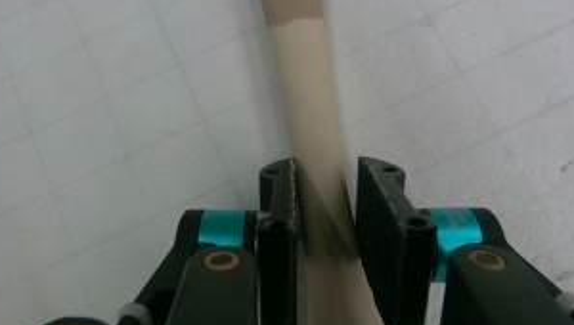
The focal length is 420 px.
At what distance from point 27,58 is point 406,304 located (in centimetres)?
12.7

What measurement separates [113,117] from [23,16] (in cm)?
4.6

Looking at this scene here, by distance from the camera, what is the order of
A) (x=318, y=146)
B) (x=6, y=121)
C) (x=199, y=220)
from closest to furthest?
(x=199, y=220) → (x=318, y=146) → (x=6, y=121)

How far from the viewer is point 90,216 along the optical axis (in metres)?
0.115

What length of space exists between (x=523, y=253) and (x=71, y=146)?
12.7 cm

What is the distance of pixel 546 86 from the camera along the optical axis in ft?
0.379

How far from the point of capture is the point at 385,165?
9.0cm

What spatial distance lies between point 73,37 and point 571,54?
0.145 meters

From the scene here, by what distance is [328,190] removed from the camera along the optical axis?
0.093 m

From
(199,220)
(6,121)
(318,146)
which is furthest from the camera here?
(6,121)

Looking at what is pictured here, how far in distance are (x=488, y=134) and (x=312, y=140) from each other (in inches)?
1.93

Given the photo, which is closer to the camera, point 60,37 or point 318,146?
point 318,146

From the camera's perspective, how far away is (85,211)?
11.5 centimetres

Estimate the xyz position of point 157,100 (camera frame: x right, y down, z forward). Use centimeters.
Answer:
(-3.7, -1.8, 12.1)

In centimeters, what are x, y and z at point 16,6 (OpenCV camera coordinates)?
(-8.5, -4.9, 13.1)

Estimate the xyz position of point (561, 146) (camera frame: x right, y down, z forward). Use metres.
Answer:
(0.074, -0.004, 0.112)

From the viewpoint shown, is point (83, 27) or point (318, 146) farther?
point (83, 27)

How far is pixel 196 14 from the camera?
127 millimetres

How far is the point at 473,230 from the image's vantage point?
0.074 metres

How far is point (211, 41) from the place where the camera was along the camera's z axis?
0.125 meters

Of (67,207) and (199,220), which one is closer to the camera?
(199,220)

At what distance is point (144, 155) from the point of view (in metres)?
0.118

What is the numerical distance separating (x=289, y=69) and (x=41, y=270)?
3.48 inches
